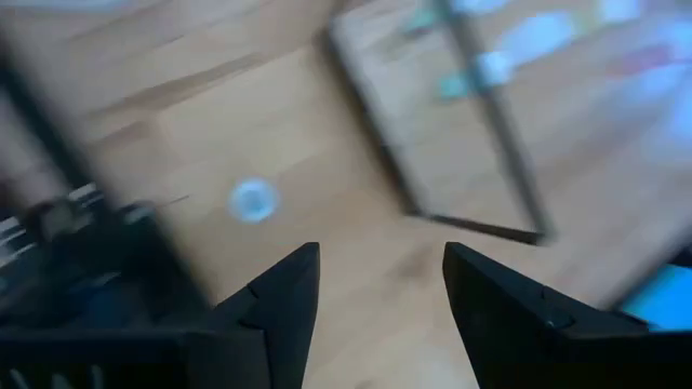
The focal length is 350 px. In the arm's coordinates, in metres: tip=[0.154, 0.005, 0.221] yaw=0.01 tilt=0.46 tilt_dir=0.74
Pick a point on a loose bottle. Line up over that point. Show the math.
Loose bottle: pixel (252, 200)
Spot straight below the gripper: (274, 206)
Gap right in the image ~ -0.021 m
Gap up in the image ~ 0.006 m
Image right, in the arm's axes = (cos(yaw), sin(yaw)) = (cos(0.01), sin(0.01)) = (1.000, 0.010)
Image up, in the arm's axes = (-sin(yaw), cos(yaw)) = (-0.010, 1.000)
Move = gap right * image right + gap up * image up = -0.021 * (1.000, 0.010) + 0.006 * (-0.010, 1.000) = (-0.021, 0.006) m
New position = tip + move = (0.154, 0.005) + (-0.021, 0.006) = (0.133, 0.011) m
Distance to move = sqrt((-0.021)**2 + 0.006**2) = 0.022 m
Lined up to begin with (within 0.02 m)? 0.022 >= 0.02, so no
